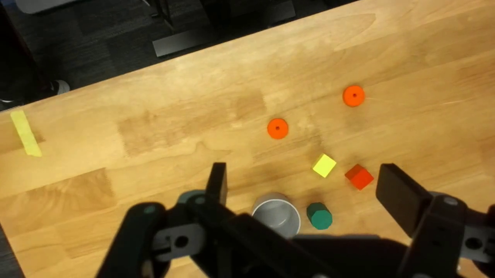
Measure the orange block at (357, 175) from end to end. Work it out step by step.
Real span ≈ 3.8 cm
Endpoints: (352, 168), (366, 185)
Apparent span = √((366 − 352)² + (185 − 168)²) = 22 px
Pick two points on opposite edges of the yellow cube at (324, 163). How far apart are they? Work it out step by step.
Real span ≈ 3.4 cm
Endpoints: (318, 173), (329, 157)
Apparent span = √((329 − 318)² + (173 − 157)²) = 19 px
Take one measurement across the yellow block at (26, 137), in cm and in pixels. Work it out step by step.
Real span ≈ 8.7 cm
Endpoints: (15, 110), (35, 156)
Apparent span = √((35 − 15)² + (156 − 110)²) = 50 px
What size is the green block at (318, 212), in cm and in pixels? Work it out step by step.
Real span ≈ 4.9 cm
Endpoints: (313, 203), (326, 228)
Apparent span = √((326 − 313)² + (228 − 203)²) = 28 px
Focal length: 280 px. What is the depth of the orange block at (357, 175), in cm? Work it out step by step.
Distance from the camera = focal length × real span / apparent span = 280 × 3.8 / 22 = 48.4 cm
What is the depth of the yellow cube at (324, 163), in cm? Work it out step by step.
Distance from the camera = focal length × real span / apparent span = 280 × 3.4 / 19 = 50.1 cm
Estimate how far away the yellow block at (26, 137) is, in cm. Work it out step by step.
Distance from the camera = focal length × real span / apparent span = 280 × 8.7 / 50 = 48.7 cm
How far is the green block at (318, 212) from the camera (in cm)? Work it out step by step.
Distance from the camera = focal length × real span / apparent span = 280 × 4.9 / 28 = 49.0 cm
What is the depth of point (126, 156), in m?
0.52
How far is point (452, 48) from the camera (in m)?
0.50
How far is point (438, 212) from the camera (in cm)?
10.3
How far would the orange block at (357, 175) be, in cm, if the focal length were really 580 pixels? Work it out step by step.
Distance from the camera = focal length × real span / apparent span = 580 × 3.8 / 22 = 100.2 cm
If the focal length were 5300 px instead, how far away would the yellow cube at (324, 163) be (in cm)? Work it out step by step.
Distance from the camera = focal length × real span / apparent span = 5300 × 3.4 / 19 = 948.4 cm
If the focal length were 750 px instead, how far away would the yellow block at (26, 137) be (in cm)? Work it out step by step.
Distance from the camera = focal length × real span / apparent span = 750 × 8.7 / 50 = 130.5 cm
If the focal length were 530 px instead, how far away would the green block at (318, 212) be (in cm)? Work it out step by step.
Distance from the camera = focal length × real span / apparent span = 530 × 4.9 / 28 = 92.8 cm
